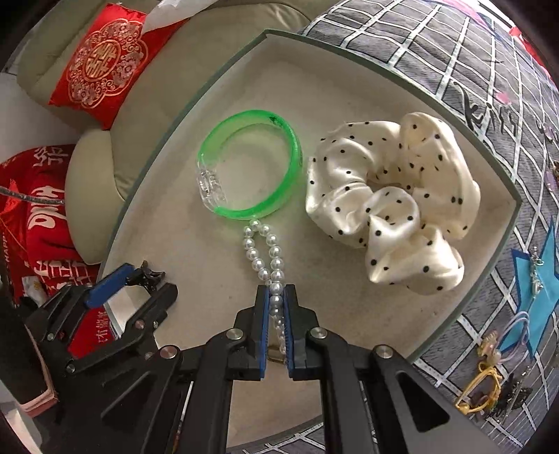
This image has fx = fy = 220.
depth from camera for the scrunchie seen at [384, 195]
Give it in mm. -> It's roughly 88 mm from the lens.
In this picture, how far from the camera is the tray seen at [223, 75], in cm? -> It's about 12.4 cm away.
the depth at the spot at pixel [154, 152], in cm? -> Depth: 14.0 cm.
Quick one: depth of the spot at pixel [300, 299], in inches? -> About 5.0 in from the camera.
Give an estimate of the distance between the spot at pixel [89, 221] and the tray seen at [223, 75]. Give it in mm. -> 463 mm
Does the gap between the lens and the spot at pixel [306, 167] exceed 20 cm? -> no
